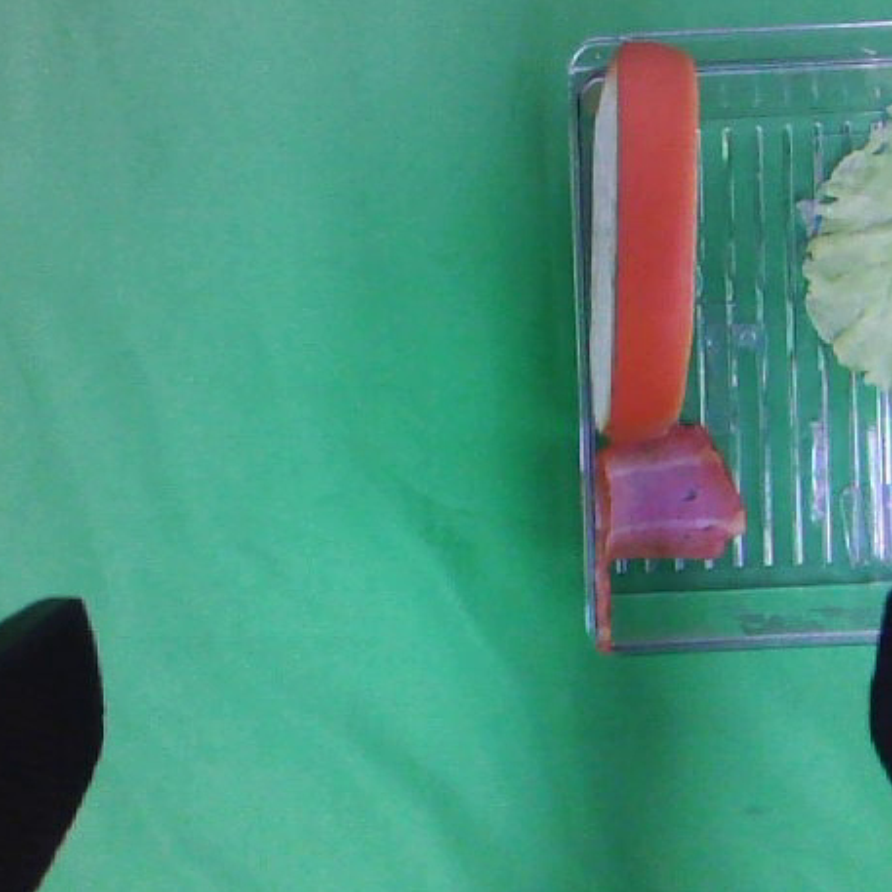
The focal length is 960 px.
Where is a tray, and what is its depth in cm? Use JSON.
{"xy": [865, 502], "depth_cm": 36.1}
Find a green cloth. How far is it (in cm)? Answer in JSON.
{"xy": [219, 336], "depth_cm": 35.5}
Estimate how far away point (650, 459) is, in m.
0.355
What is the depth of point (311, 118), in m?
0.352
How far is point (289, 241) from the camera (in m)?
0.354
